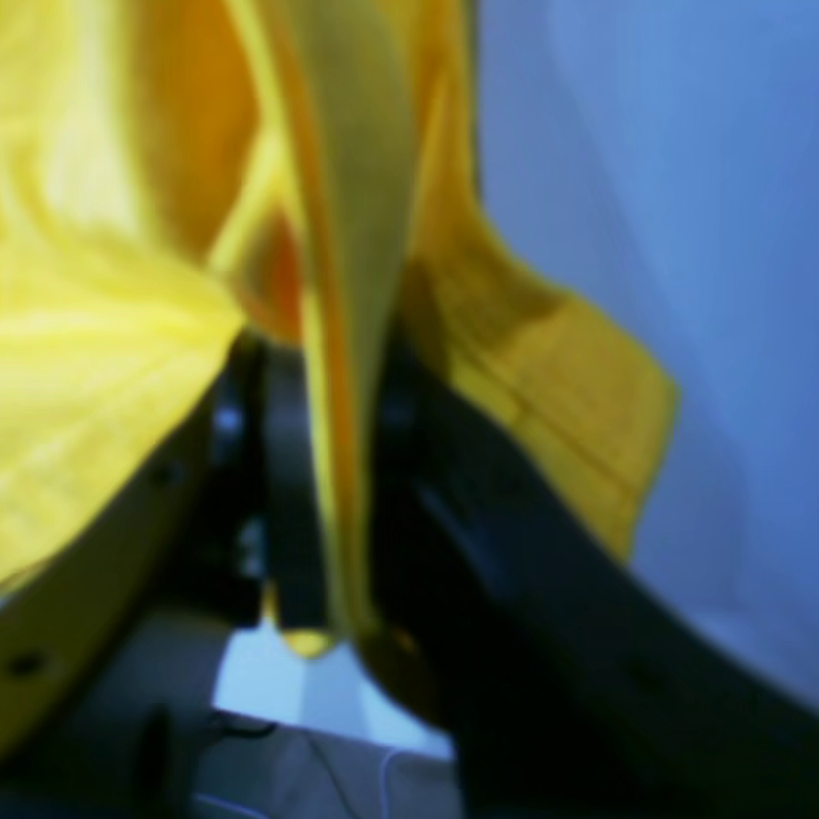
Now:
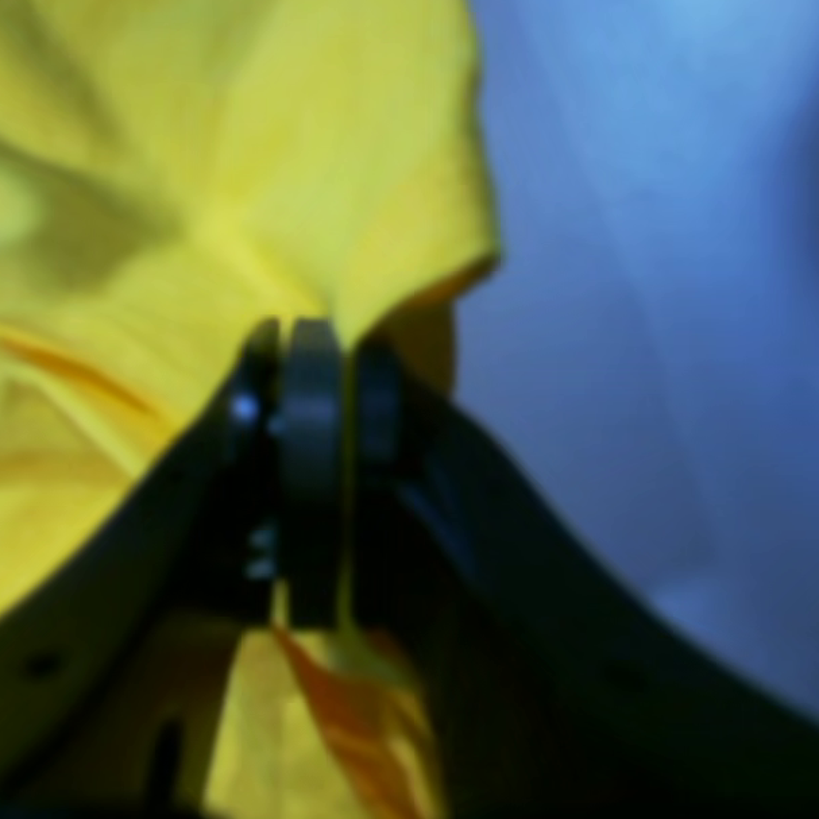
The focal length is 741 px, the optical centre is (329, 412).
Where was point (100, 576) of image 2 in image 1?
on the gripper
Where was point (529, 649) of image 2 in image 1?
on the gripper
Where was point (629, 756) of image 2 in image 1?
on the gripper
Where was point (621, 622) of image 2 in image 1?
on the gripper
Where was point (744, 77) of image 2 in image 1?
out of view
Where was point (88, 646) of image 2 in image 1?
on the gripper
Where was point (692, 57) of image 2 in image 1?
out of view
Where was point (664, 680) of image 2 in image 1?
on the gripper
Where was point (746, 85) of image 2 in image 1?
out of view
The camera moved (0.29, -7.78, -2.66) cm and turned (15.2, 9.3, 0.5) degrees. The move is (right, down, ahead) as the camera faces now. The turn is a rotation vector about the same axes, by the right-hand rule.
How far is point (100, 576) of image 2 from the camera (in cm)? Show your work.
In image 1: it moves with the camera, so can't triangulate
Estimated depth: about 6.9 cm
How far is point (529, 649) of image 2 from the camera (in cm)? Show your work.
In image 1: it moves with the camera, so can't triangulate
Estimated depth: about 6.0 cm
